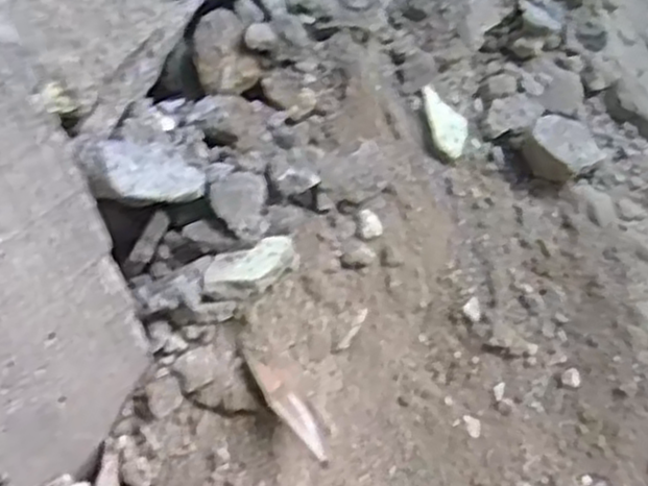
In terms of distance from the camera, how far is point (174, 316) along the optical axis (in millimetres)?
556

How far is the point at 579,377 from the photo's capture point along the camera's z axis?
604 millimetres

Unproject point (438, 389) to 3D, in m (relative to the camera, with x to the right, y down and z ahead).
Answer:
(0.086, 0.108, 0.606)

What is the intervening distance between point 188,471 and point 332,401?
10.9 centimetres

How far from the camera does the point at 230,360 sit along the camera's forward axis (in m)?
0.549

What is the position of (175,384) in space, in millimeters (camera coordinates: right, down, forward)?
(-99, 93, 544)

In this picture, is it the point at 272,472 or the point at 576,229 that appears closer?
the point at 272,472

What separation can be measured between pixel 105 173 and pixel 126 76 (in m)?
0.095

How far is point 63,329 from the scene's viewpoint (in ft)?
1.544

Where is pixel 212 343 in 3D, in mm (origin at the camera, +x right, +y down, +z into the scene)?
(-75, 67, 550)

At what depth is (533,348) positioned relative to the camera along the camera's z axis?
60.9 cm

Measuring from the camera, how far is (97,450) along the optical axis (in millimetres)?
569

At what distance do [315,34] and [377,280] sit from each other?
0.184 m

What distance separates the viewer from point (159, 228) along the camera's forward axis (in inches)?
22.35

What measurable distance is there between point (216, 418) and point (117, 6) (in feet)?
0.905

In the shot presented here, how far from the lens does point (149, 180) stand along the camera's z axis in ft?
1.531

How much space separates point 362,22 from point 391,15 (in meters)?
0.029

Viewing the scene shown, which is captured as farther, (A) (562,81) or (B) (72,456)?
(A) (562,81)

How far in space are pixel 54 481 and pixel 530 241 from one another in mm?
376

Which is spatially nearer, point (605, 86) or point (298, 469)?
point (298, 469)

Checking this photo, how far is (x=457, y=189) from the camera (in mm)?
608
